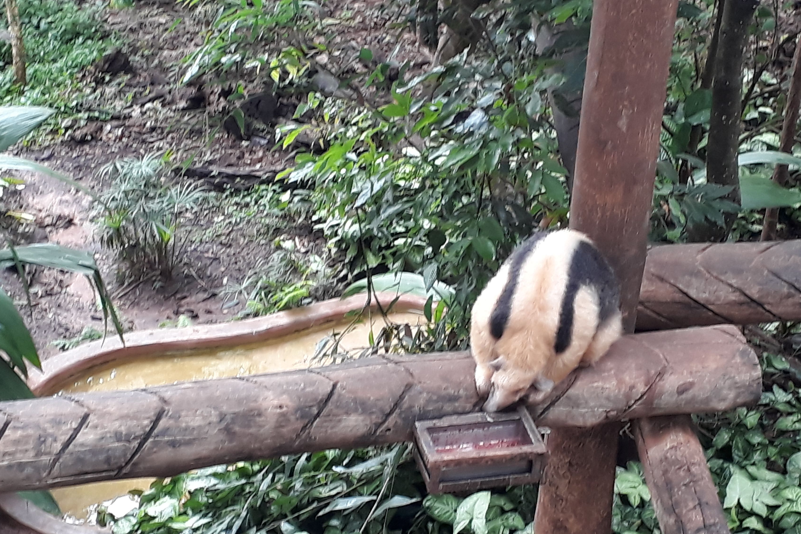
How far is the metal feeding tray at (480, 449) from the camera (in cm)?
193.4
